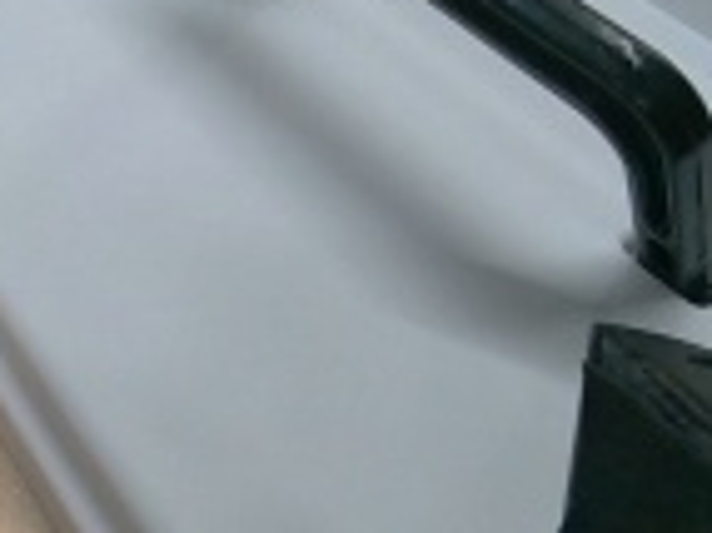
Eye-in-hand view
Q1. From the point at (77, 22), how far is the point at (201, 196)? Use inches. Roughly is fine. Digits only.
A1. 2

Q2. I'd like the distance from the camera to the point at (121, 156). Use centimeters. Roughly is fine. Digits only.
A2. 18

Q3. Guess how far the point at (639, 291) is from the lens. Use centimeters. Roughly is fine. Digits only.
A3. 16

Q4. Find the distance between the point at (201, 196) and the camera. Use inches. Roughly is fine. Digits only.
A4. 7

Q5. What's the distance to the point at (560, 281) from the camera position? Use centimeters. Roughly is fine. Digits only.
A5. 16

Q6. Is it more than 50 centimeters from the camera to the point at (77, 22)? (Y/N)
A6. N

